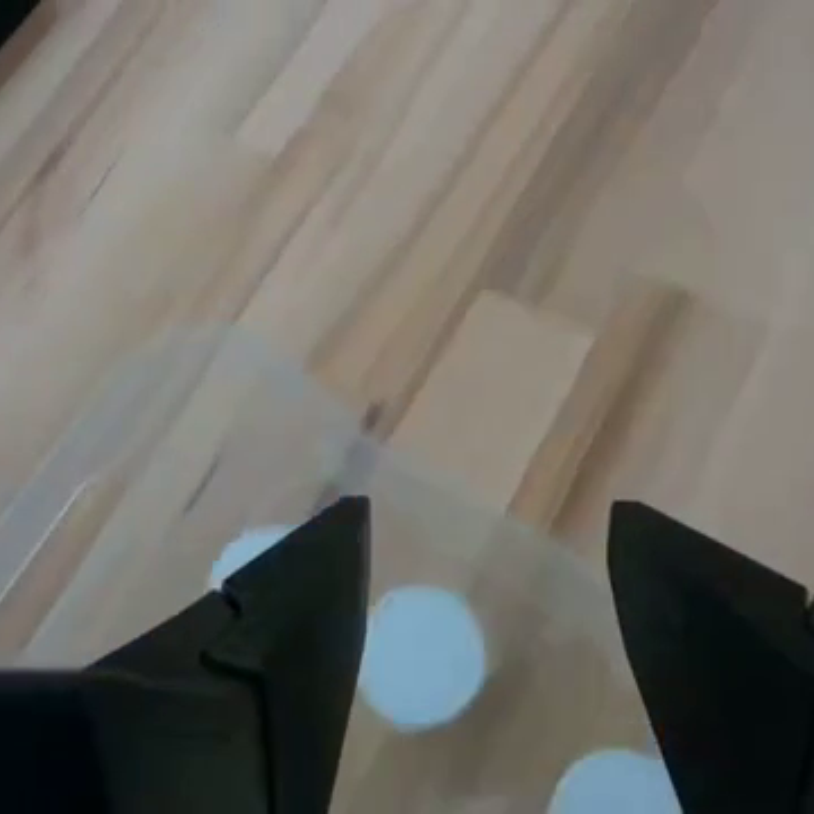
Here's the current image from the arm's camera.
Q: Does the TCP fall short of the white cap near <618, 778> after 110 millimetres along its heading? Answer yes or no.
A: no
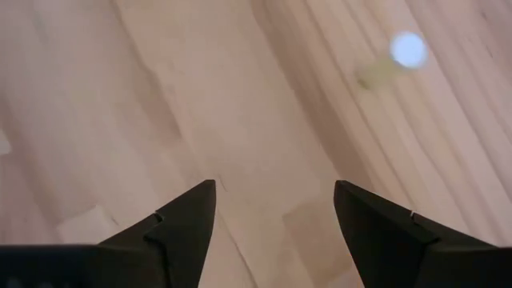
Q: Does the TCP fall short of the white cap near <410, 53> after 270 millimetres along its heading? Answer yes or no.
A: no
